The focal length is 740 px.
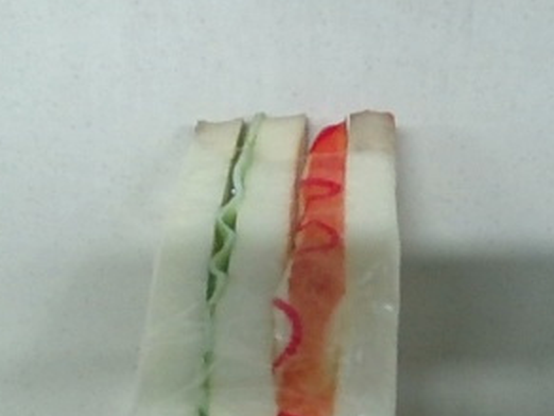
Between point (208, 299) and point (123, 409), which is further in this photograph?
point (123, 409)

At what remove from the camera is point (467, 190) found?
183mm

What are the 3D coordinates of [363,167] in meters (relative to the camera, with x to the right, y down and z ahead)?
(0.019, -0.008, 0.156)

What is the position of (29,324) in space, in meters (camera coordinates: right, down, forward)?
(-0.062, 0.029, 0.187)

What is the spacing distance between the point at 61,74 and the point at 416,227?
95 mm

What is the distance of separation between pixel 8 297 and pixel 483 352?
0.121m

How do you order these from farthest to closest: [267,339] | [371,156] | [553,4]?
1. [553,4]
2. [371,156]
3. [267,339]

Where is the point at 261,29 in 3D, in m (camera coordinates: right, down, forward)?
(-0.003, -0.043, 0.182)

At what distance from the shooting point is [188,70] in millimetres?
183

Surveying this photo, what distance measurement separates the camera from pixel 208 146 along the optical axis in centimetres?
17.2

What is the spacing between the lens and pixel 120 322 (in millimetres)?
187

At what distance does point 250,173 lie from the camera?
6.29 inches

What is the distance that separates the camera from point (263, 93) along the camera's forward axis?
18.3 centimetres

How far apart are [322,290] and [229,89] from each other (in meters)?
0.067

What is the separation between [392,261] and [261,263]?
0.082 feet

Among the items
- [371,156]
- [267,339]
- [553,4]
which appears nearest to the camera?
[267,339]

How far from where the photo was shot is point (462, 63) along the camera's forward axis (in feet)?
0.596

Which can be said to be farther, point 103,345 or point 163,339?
point 103,345

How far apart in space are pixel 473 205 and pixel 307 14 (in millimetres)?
63

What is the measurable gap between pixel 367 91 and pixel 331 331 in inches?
2.87

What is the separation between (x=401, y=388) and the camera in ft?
0.611

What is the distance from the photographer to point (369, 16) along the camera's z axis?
18.1 cm

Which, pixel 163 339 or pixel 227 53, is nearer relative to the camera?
pixel 163 339
